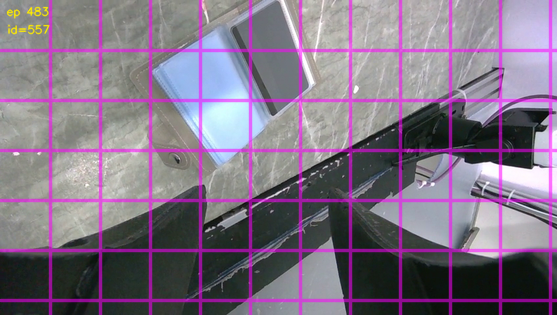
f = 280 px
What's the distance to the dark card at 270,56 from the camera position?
251 millimetres
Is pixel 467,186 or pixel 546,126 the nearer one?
pixel 546,126
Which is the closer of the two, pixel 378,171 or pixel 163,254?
pixel 163,254
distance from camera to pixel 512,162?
390 millimetres
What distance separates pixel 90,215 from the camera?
214 millimetres
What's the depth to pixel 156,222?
94 millimetres
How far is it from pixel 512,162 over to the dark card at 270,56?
373 millimetres
